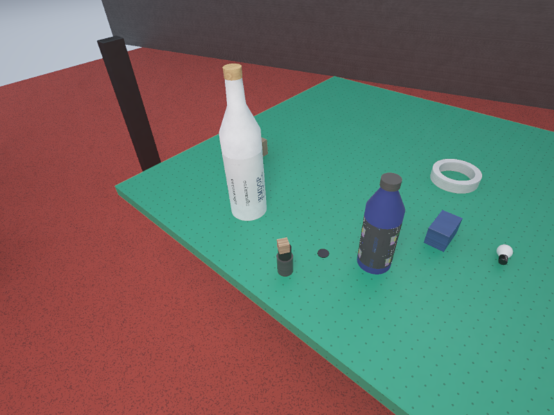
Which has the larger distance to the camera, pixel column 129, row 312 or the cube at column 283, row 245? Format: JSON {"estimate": "pixel column 129, row 312"}
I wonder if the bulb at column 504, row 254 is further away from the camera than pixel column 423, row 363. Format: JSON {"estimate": true}
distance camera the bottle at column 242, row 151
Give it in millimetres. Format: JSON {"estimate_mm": 614}
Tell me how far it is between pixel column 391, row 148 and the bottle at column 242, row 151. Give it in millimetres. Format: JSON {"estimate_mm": 478}
